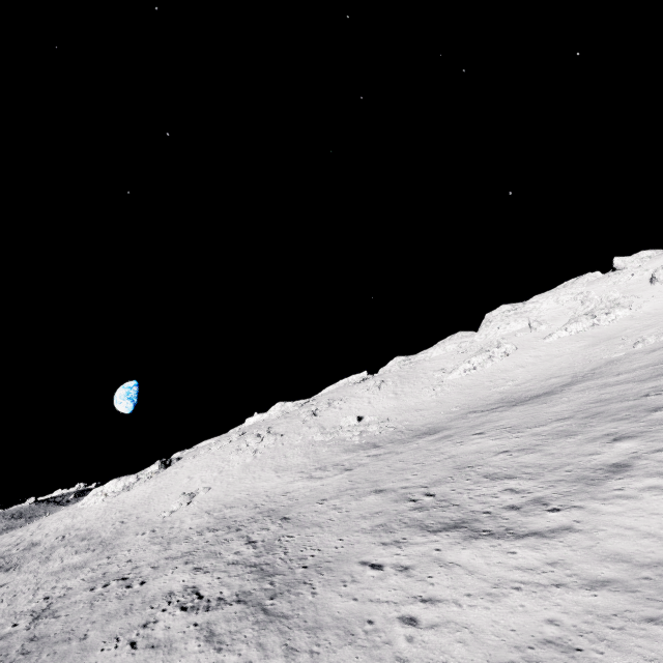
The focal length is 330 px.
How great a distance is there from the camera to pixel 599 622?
8578 millimetres

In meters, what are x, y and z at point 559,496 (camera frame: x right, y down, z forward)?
(10.00, 7.23, 14.51)

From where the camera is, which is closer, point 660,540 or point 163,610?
point 660,540

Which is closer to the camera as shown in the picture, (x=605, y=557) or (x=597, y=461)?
(x=605, y=557)

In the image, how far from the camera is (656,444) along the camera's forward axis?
1538cm

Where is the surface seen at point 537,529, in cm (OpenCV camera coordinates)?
(807, 778, 1301)

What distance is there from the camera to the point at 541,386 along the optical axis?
36.9m

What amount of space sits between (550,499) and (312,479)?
20644mm

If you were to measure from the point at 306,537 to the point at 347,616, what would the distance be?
7313 millimetres

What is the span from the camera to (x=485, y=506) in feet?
52.2

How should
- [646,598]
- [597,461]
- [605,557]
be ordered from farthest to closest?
[597,461], [605,557], [646,598]

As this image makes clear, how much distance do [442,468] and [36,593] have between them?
102 ft

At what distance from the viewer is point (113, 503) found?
4625 cm

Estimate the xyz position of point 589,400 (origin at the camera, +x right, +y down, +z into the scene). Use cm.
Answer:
(1932, 515, 2478)

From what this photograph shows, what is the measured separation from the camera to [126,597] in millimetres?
17984

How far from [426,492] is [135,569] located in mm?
20309

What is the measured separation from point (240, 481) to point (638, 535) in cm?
3503

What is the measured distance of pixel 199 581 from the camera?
1703 cm

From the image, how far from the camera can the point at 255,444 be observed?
1831 inches

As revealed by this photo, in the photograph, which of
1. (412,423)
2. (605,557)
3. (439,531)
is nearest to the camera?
(605,557)

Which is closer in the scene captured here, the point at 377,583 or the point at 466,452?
the point at 377,583

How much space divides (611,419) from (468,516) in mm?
11798

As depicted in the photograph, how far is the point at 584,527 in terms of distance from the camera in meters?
12.2
